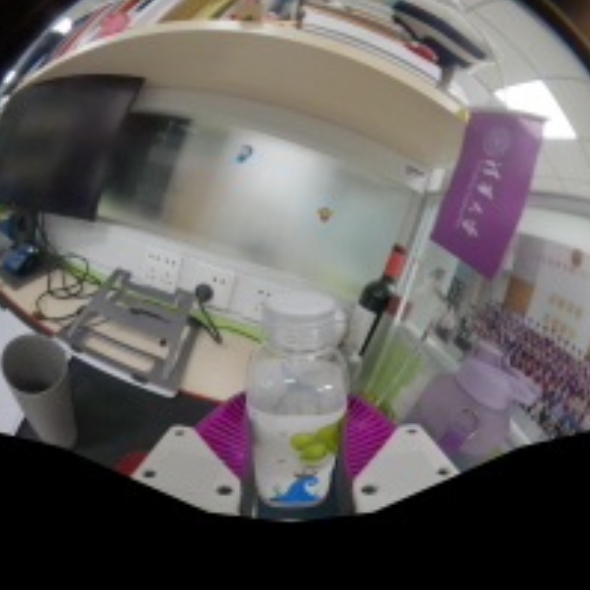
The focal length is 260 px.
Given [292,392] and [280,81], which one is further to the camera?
[280,81]

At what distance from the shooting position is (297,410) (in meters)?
0.097

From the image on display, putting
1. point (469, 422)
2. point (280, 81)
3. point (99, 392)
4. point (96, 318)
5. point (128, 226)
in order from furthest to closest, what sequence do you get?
point (128, 226)
point (96, 318)
point (280, 81)
point (99, 392)
point (469, 422)

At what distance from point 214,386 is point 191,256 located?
0.256 metres

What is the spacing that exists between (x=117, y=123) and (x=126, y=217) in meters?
0.220

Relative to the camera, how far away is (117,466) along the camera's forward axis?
162 mm

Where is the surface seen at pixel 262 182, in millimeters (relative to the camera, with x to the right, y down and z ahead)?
(-63, -219, 469)

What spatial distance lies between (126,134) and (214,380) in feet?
1.784

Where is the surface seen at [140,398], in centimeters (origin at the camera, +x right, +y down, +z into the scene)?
(-19.7, 13.5, 26.9)

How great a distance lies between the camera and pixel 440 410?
18.4cm

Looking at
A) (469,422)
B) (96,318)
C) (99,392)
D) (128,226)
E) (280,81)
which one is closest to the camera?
(469,422)

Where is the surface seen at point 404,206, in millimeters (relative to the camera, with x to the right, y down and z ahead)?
(238, -191, 502)

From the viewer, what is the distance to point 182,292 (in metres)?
0.451

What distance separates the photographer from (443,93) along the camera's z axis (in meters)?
0.207

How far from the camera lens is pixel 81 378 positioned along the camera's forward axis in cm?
23.9

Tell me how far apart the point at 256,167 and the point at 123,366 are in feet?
1.380

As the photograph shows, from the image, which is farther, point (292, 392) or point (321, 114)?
point (321, 114)

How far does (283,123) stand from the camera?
1.368ft

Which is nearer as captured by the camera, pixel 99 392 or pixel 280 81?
pixel 99 392

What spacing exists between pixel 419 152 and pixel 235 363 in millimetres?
517

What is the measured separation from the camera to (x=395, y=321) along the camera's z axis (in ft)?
1.228

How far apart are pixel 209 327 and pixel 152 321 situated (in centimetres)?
13.4

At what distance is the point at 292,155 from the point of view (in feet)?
1.485
